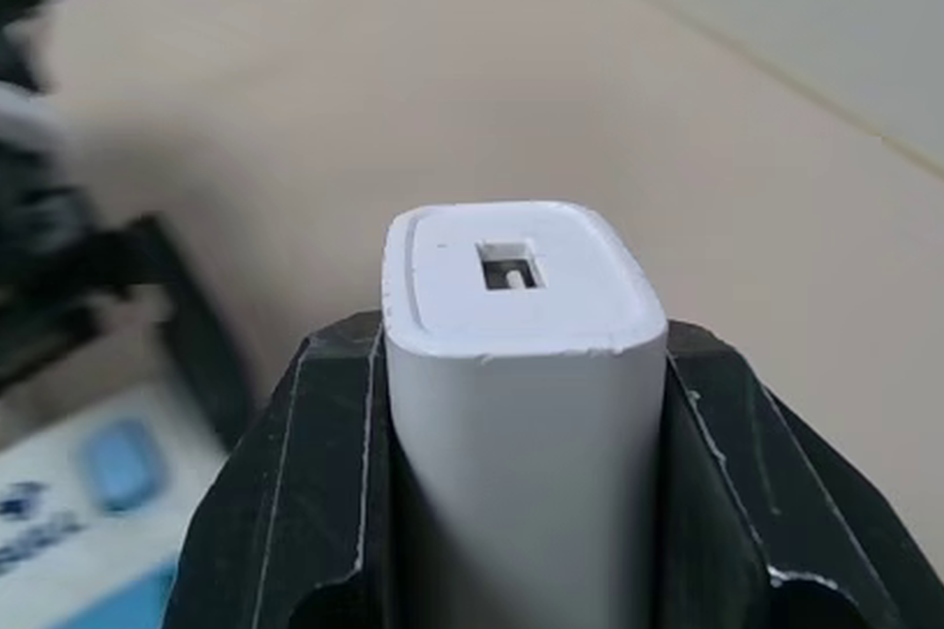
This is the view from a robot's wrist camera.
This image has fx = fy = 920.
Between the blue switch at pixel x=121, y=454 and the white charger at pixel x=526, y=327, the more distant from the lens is the blue switch.
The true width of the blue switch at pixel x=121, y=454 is 15 millimeters.
